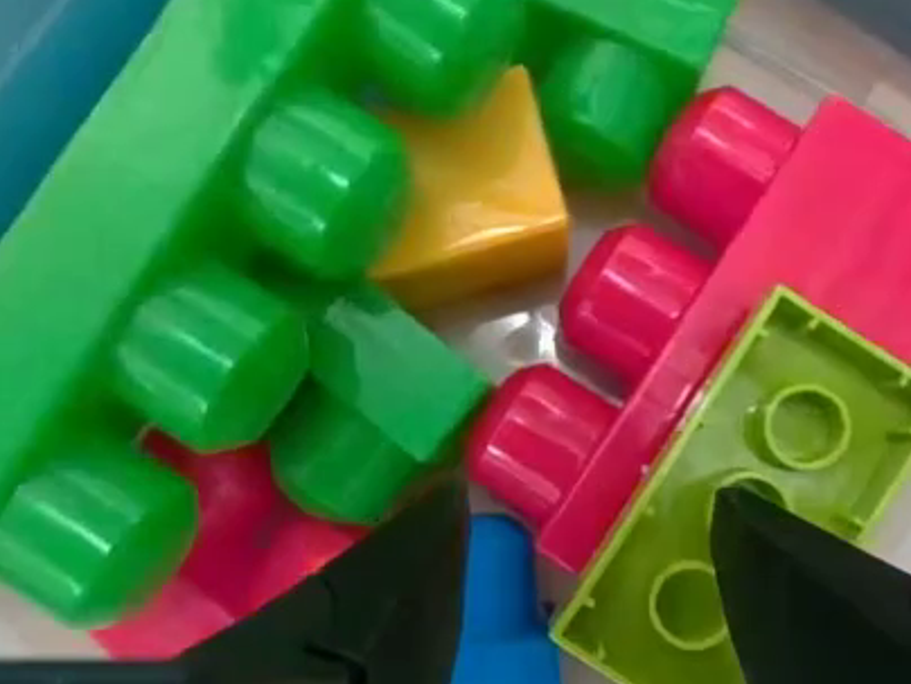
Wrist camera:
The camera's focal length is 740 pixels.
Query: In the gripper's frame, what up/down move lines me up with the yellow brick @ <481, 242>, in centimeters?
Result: Up by 3.4 cm
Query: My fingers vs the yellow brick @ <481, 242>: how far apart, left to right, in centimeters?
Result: Left by 1.8 cm
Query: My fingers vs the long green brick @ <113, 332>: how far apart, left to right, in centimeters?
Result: Left by 6.7 cm
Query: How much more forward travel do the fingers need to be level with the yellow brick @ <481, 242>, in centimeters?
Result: 3.3 cm
